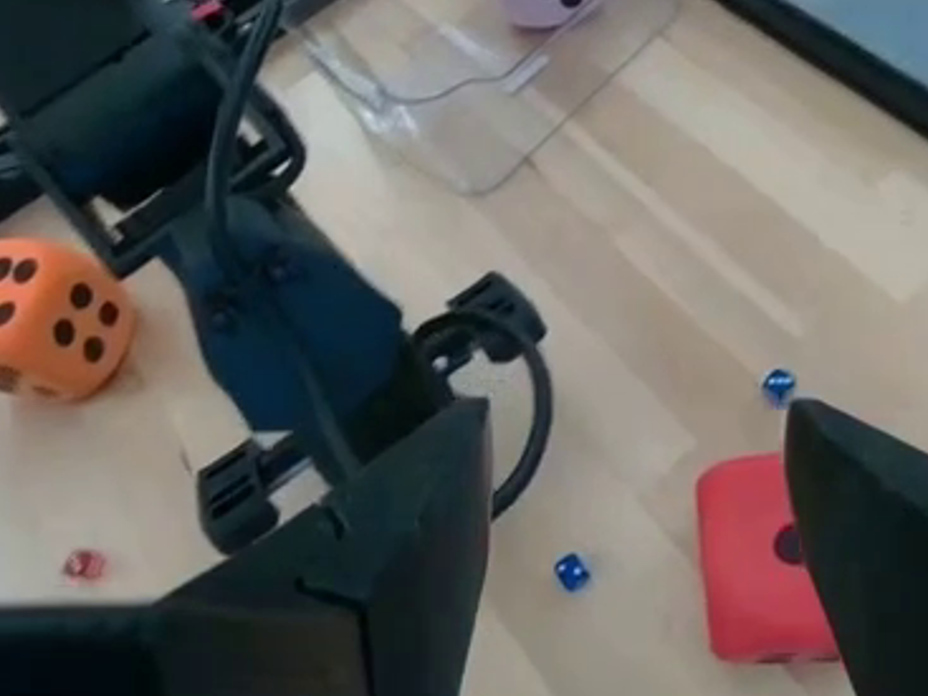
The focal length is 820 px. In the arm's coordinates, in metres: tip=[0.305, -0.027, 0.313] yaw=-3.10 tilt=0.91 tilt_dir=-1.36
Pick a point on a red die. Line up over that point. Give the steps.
Red die: pixel (764, 613)
Spot straight below the gripper: (734, 680)
Gap right in the image ≈ 0.016 m
Gap up in the image ≈ 0.017 m
Image right, in the arm's axes = (cos(yaw), sin(yaw)) = (cos(-3.10), sin(-3.10)) = (-0.999, -0.042)
Image up, in the arm's axes = (-sin(yaw), cos(yaw)) = (0.042, -0.999)
Move = gap right × image right + gap up × image up = 0.016 × (-0.999, -0.042) + 0.017 × (0.042, -0.999) = (-0.015, -0.018) m
New position = tip + move = (0.305, -0.027) + (-0.015, -0.018) = (0.290, -0.045) m
Length of the move = √((-0.015)² + (-0.018)²) = 0.023 m
Already lined up (within 0.02 m)? 0.023 ≥ 0.02, so no
